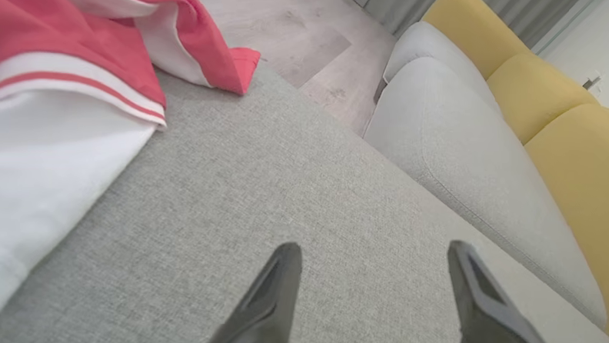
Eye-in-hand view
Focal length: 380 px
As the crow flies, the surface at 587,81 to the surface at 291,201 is 2.50 m.
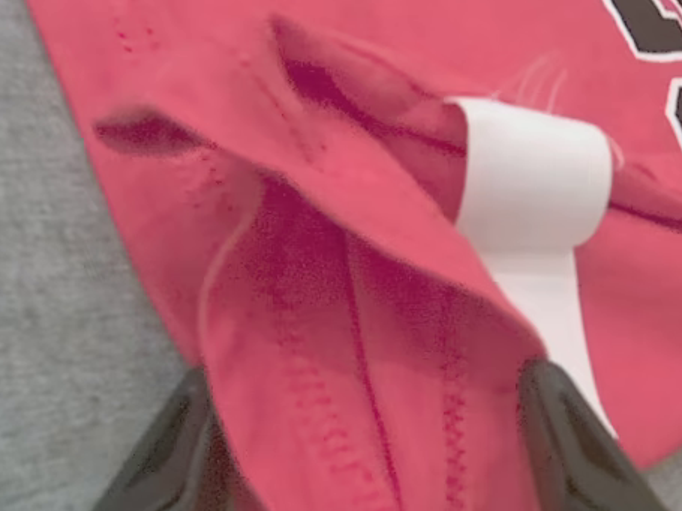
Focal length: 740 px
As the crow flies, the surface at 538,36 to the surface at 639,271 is 0.06 m.
